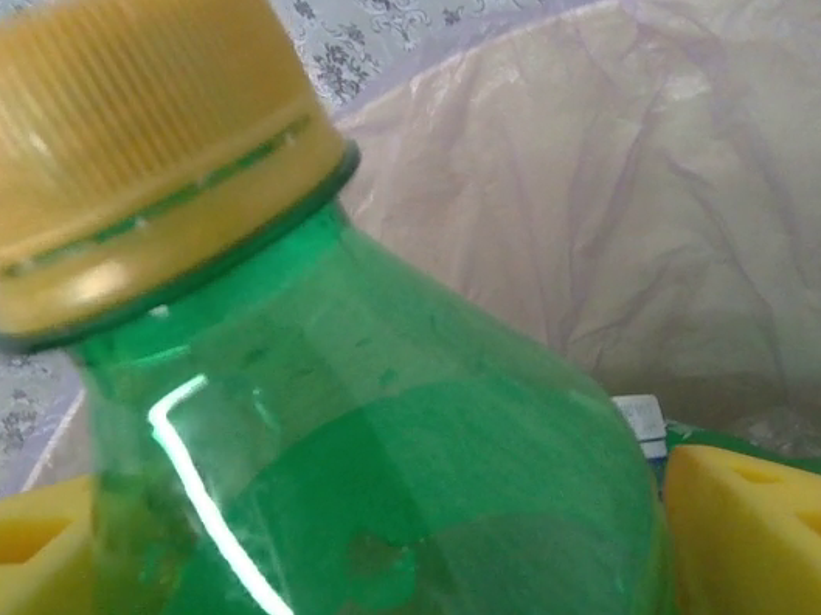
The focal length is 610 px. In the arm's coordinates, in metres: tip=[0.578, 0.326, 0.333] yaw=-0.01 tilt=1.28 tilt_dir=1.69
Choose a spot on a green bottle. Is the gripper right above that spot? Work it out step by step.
Green bottle: pixel (396, 466)
Going straight down, the gripper lands at: (435, 478)
Offset right in the picture ≈ 0.007 m (measured in the arm's xy plane; from this camera angle, the point appears left of the landing spot)
Offset up in the picture ≈ -0.013 m
Picture right, in the arm's axes = (cos(yaw), sin(yaw)) = (cos(-0.01), sin(-0.01)) = (1.000, -0.010)
Picture up, in the arm's axes = (-sin(yaw), cos(yaw)) = (0.010, 1.000)
Move = offset right · picture right + offset up · picture up = 0.007 · (1.000, -0.010) + (-0.013) · (0.010, 1.000) = (0.007, -0.013) m
Goal = tip + move = (0.578, 0.326) + (0.007, -0.013) = (0.585, 0.313) m
Distance to move = √(0.007² + (-0.013)²) = 0.015 m
Lined up (within 0.02 m)? 0.015 < 0.02, so yes
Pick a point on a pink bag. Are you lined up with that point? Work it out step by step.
Pink bag: pixel (677, 187)
Going straight down, the gripper lands at: (435, 478)
Offset right in the picture ≈ 0.064 m
Offset up in the picture ≈ 0.123 m
Picture right, in the arm's axes = (cos(yaw), sin(yaw)) = (cos(-0.01), sin(-0.01)) = (1.000, -0.010)
Picture up, in the arm's axes = (-sin(yaw), cos(yaw)) = (0.010, 1.000)
Move = offset right · picture right + offset up · picture up = 0.064 · (1.000, -0.010) + 0.123 · (0.010, 1.000) = (0.065, 0.122) m
Goal = tip + move = (0.578, 0.326) + (0.065, 0.122) = (0.643, 0.448) m
Distance to move = √(0.065² + 0.122²) = 0.138 m
Lined up (within 0.02 m)? 0.138 ≥ 0.02, so no
